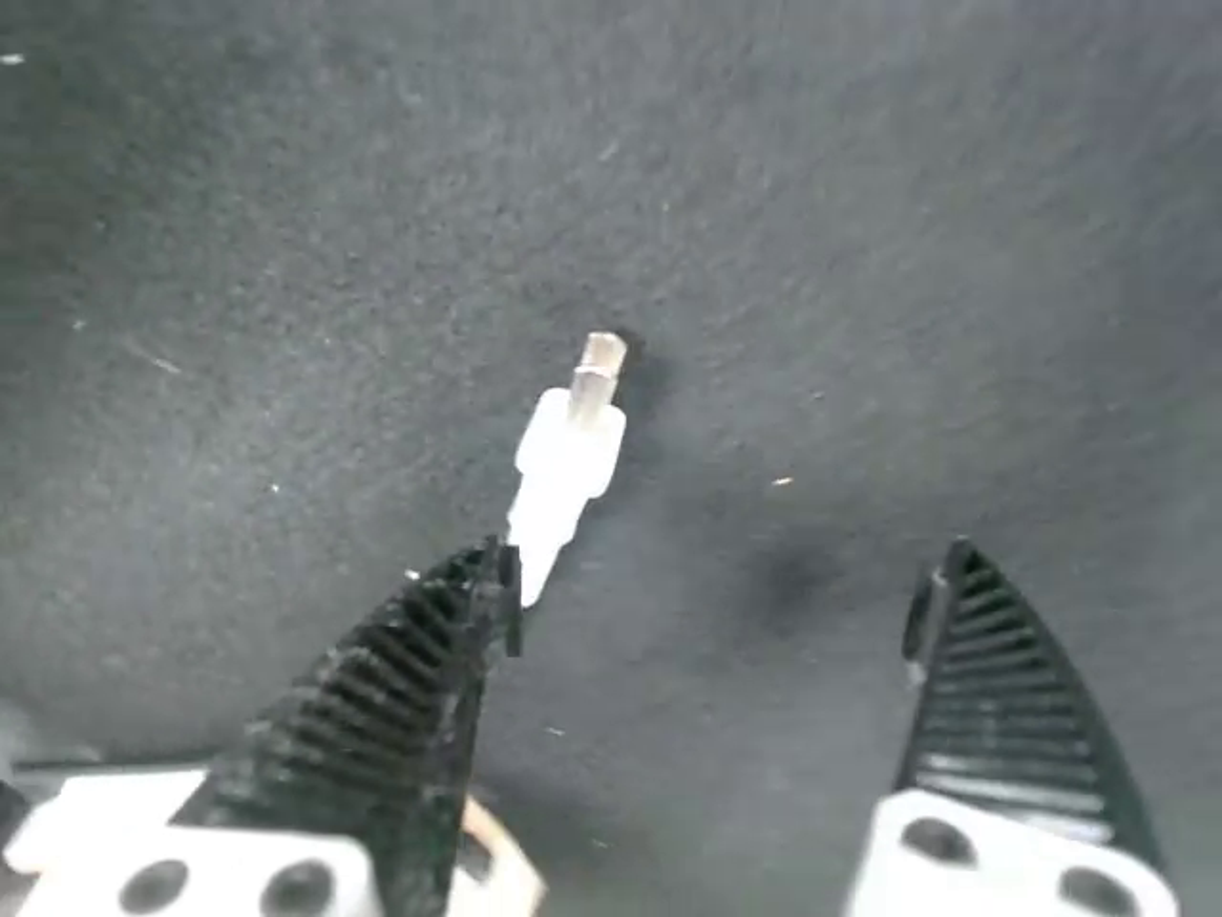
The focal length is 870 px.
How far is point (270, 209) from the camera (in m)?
0.14
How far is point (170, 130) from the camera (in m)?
0.13
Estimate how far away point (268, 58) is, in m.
0.12
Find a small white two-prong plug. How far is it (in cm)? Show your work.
Pixel: (568, 459)
Edges: (515, 453), (608, 484)
Apparent size = √((608 − 515)² + (484 − 453)²) = 98 px
True size ≈ 1.7 cm
Distance from the camera = focal length × true size / apparent size = 870 × 1.7 / 98 = 15.1 cm
